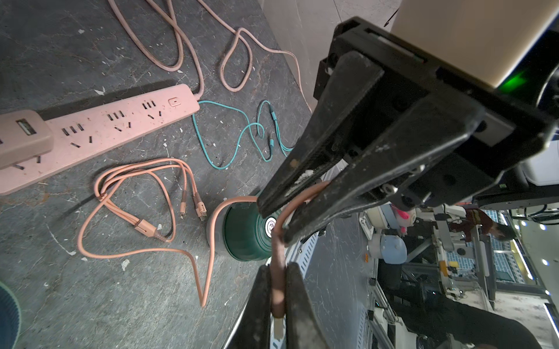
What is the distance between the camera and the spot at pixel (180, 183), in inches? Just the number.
12.0
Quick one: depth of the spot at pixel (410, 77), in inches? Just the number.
3.4
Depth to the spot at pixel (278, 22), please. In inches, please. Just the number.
25.4
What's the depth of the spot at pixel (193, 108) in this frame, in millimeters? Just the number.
317
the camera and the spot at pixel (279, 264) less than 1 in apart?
no
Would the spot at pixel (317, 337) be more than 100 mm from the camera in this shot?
no
